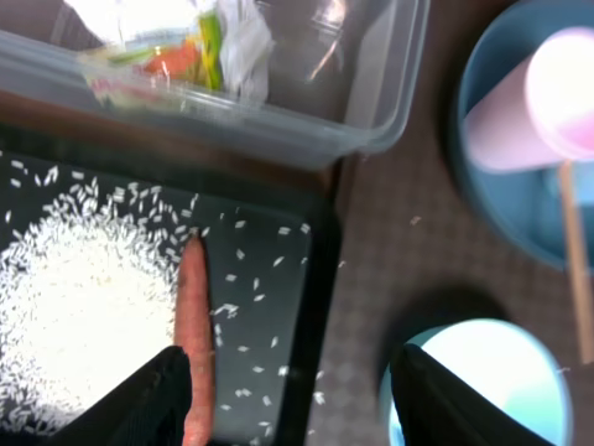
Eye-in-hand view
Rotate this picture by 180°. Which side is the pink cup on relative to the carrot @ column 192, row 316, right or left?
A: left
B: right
A
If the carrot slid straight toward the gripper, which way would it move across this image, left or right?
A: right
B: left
A
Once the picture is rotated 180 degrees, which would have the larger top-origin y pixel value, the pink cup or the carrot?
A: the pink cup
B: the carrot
A
